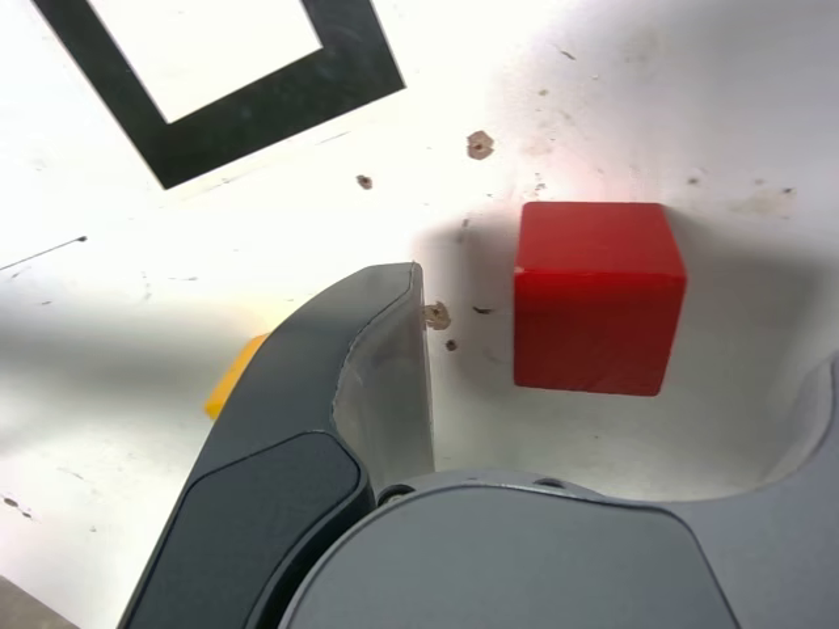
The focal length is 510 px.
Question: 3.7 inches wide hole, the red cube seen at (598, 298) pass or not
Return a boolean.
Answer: True

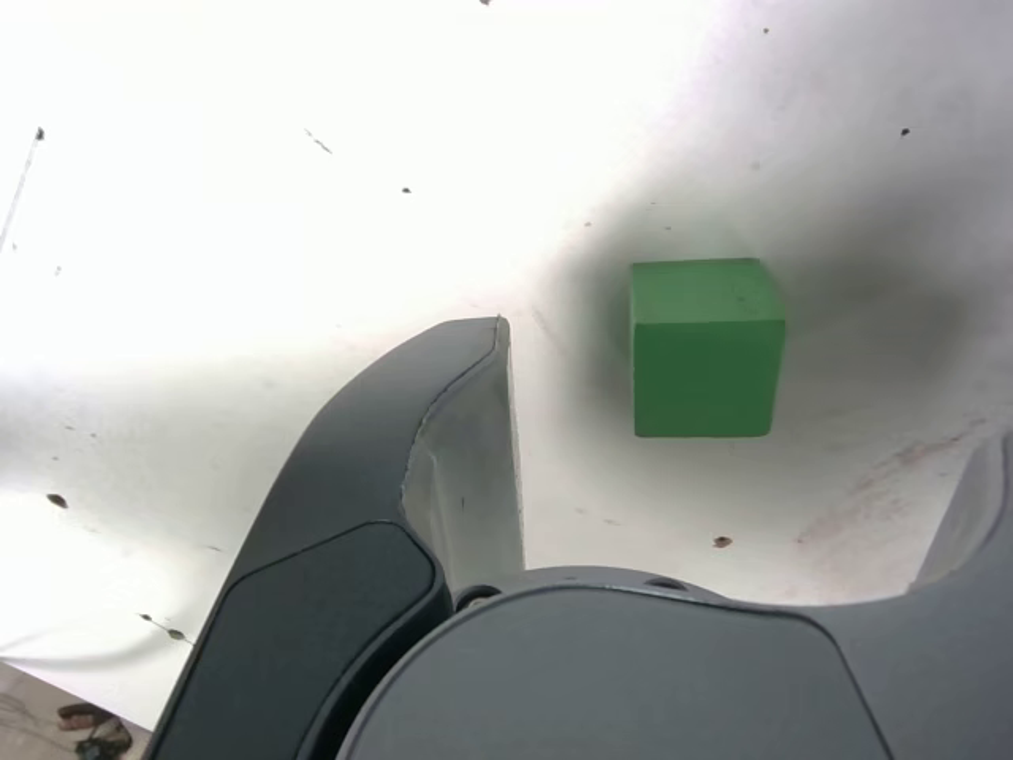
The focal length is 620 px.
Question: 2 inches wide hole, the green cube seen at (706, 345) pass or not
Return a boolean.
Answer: True

